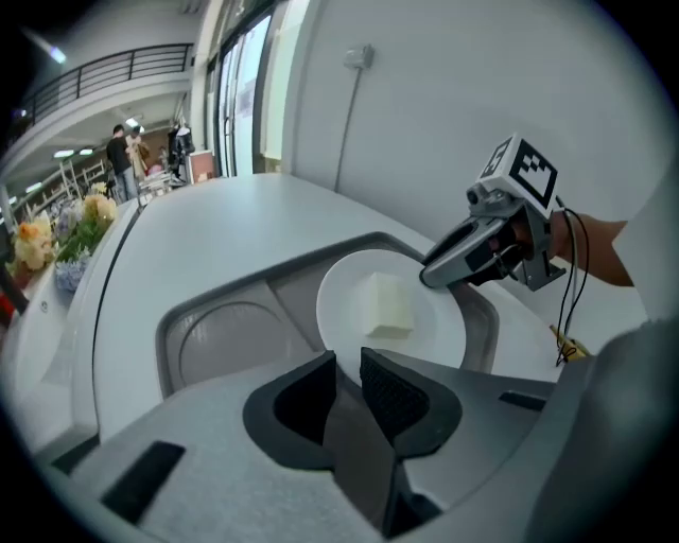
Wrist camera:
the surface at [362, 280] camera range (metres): 0.155
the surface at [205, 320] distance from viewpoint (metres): 0.107
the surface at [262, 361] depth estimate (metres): 0.099
